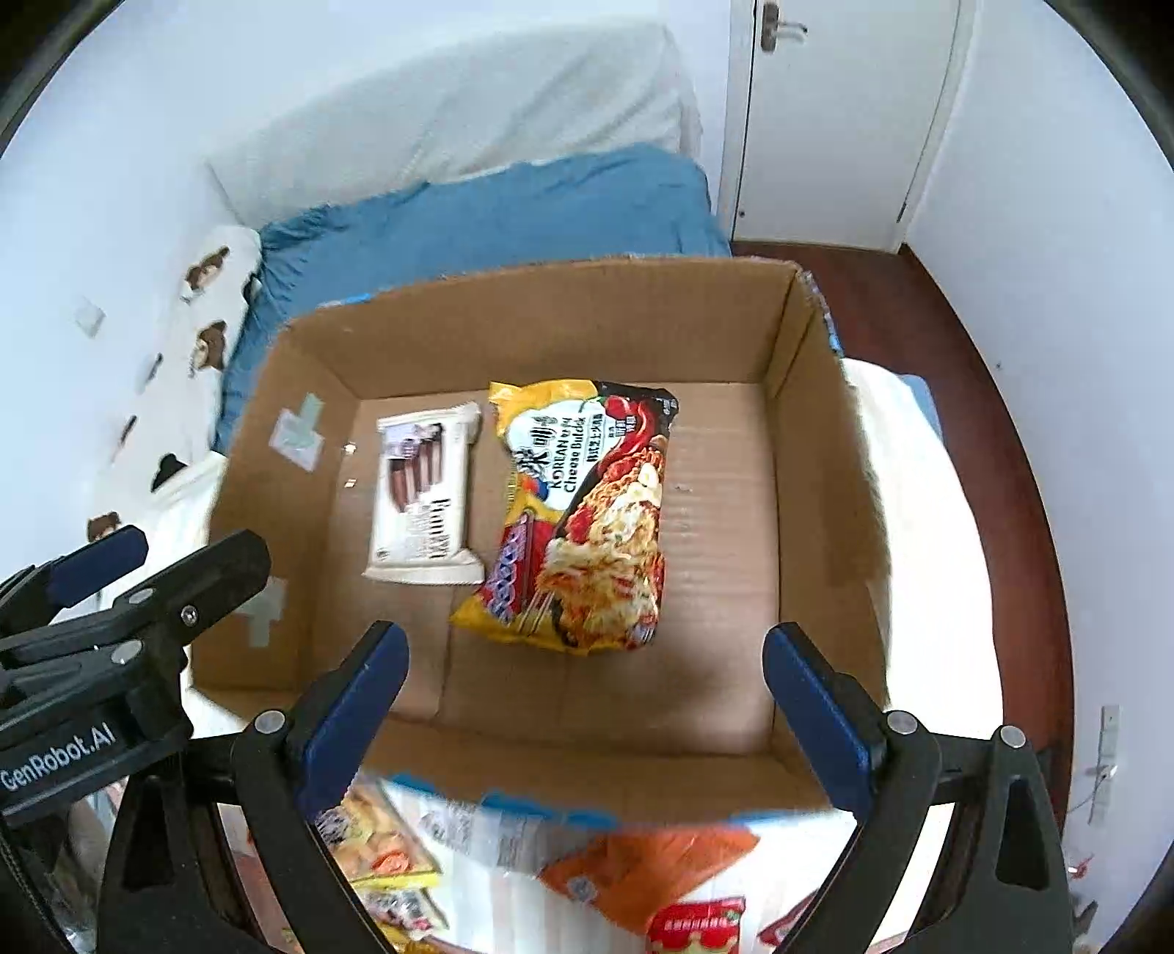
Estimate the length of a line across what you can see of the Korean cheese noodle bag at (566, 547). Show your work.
Physical size ≈ 15.9 cm
Endpoints: (550, 647), (594, 382)
Apparent size = √((594 - 550)² + (647 - 382)²) = 269 px
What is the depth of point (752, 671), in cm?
22.7
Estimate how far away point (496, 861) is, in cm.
21.0
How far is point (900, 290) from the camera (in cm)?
129.1
